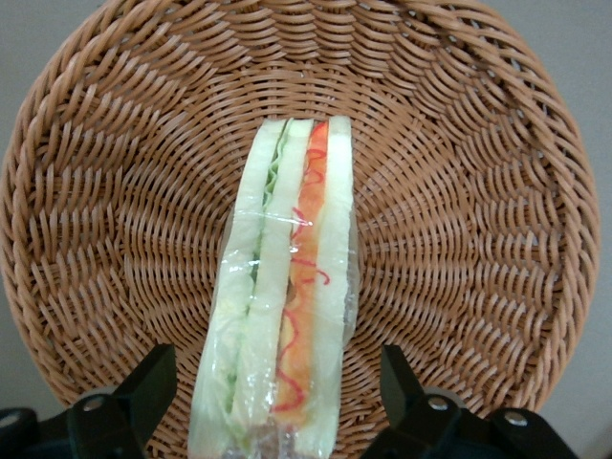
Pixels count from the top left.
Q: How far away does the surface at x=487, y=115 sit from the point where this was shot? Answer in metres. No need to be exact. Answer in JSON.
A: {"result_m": 0.18}
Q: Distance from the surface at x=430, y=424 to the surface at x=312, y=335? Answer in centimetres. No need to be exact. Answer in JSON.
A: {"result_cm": 5}
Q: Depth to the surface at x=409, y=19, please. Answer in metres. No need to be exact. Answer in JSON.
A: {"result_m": 0.16}
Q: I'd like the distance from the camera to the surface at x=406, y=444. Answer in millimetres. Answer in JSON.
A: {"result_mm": 84}
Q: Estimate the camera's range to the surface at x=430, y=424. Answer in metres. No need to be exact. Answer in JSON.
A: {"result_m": 0.10}
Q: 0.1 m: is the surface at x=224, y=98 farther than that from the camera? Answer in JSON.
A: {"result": true}
